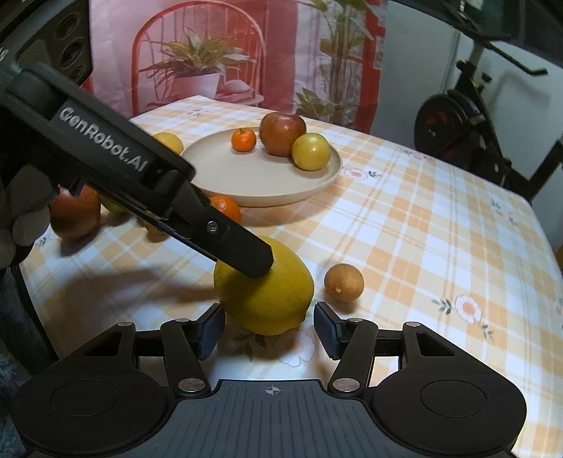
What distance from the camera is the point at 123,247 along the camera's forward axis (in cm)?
22.4

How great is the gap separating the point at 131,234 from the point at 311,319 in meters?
0.190

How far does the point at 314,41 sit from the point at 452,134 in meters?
0.789

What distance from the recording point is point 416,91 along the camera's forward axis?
1.156 metres

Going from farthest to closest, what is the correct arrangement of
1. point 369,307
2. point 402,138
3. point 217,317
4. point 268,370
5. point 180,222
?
point 402,138 > point 369,307 > point 268,370 > point 217,317 > point 180,222

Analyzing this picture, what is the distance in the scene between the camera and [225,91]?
28.13 inches

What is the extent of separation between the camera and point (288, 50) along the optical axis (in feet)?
2.230

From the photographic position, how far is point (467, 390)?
0.044 metres

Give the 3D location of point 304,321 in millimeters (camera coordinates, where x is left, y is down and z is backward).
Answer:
(-24, 52, -174)

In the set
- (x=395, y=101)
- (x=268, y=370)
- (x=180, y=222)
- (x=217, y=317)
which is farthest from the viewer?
(x=395, y=101)

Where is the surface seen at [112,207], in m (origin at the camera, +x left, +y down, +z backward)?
(0.163, -0.041, -0.236)

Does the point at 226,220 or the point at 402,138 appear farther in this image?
the point at 402,138

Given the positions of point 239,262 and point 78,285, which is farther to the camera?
point 78,285

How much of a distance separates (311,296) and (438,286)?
139 millimetres

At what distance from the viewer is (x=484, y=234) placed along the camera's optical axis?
9.55 inches

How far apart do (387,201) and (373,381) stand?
208mm

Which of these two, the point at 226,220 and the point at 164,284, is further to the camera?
the point at 164,284

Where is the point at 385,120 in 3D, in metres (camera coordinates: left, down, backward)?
(-0.687, -0.742, -1.314)

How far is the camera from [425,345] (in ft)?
0.239

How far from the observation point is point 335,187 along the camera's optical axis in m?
0.296

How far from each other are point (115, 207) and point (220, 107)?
41.6 centimetres

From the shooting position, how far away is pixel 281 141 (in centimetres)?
31.4

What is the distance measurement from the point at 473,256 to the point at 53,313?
0.412 meters
